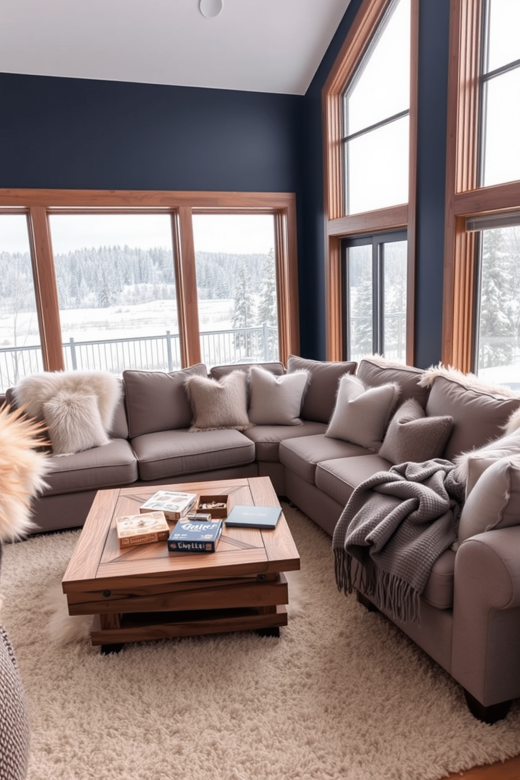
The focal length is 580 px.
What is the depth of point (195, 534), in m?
2.35
